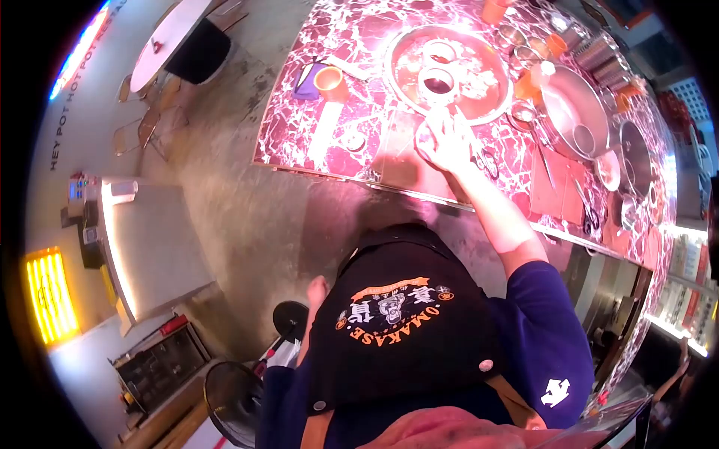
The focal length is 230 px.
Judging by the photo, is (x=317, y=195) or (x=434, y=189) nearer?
(x=434, y=189)

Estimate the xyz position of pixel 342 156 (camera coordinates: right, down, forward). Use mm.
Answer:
(-106, -215, 661)

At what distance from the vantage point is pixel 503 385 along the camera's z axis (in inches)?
6.06

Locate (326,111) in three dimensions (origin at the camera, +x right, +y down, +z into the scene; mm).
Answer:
(-160, -370, 644)

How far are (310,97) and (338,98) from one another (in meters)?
0.108

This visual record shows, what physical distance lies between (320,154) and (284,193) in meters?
0.981

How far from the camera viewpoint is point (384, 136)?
0.639 m

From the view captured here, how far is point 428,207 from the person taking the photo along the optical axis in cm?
141.5

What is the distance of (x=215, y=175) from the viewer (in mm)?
1574

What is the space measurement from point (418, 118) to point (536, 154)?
416mm

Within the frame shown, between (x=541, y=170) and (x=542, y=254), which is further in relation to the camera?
(x=541, y=170)

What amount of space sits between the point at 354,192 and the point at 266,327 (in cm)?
129.8

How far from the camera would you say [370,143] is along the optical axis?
645 millimetres

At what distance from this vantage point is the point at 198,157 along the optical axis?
5.244 ft

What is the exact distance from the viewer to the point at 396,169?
644 mm

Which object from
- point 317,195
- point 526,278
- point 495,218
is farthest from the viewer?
point 317,195

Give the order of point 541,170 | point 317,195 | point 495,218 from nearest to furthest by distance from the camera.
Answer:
point 495,218 < point 541,170 < point 317,195

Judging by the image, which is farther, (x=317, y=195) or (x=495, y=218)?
(x=317, y=195)

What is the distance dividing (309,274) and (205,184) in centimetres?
128.2

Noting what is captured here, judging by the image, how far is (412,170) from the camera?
643mm

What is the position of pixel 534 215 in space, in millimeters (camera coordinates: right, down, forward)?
(510, -40, 622)

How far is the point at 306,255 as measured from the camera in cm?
153.0

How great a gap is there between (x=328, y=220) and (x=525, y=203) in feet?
3.851
